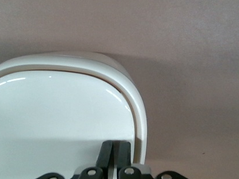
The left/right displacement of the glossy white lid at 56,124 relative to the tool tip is 1.7 inches to the left.
